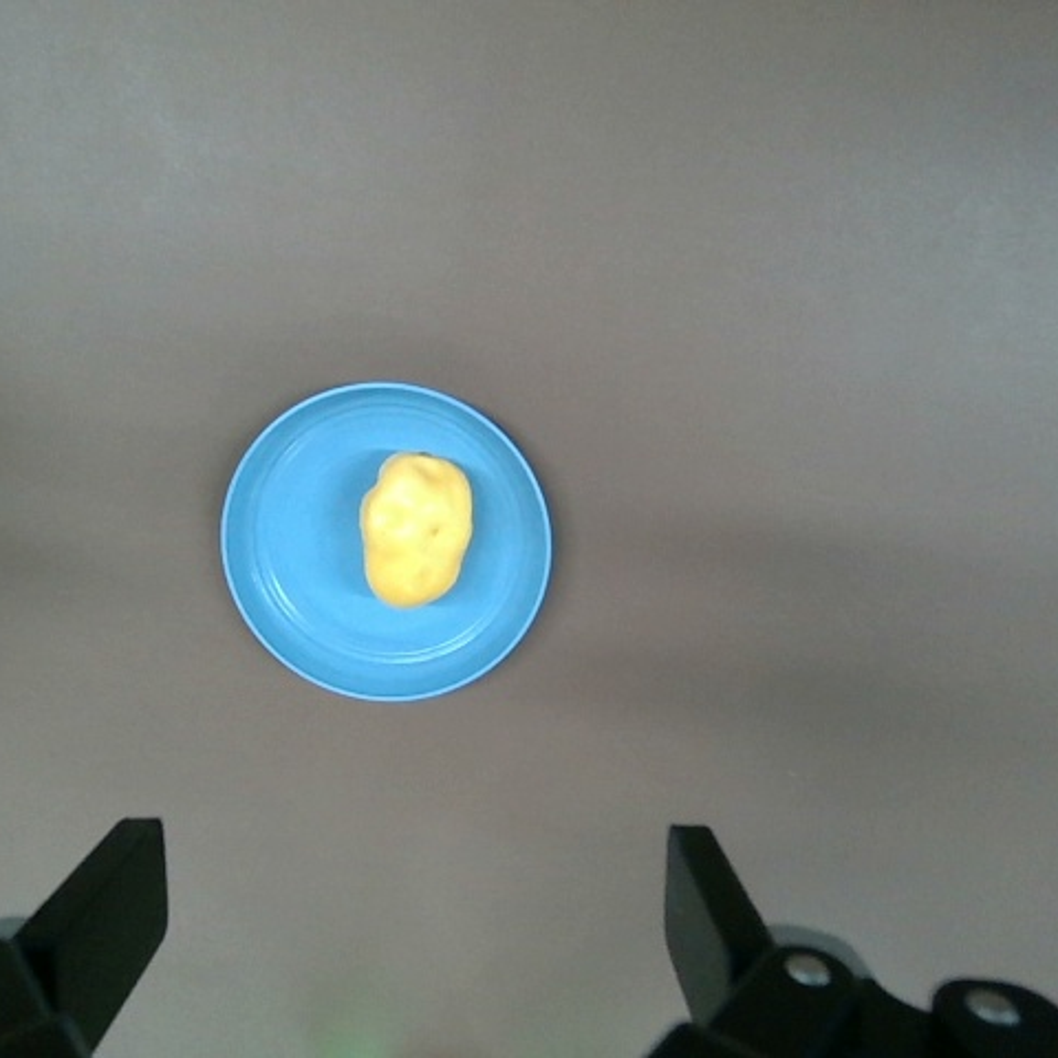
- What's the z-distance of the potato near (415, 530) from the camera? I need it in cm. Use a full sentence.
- The potato near (415, 530) has a depth from the camera of 47.5 centimetres.
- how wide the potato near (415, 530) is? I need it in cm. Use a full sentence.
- The true width of the potato near (415, 530) is 6.2 centimetres.
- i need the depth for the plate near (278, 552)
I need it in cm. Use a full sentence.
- The estimated depth of the plate near (278, 552) from the camera is 53.1 centimetres.
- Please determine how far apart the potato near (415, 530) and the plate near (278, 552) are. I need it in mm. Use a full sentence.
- The plate near (278, 552) lies at a distance from the potato near (415, 530) of about 106 millimetres.
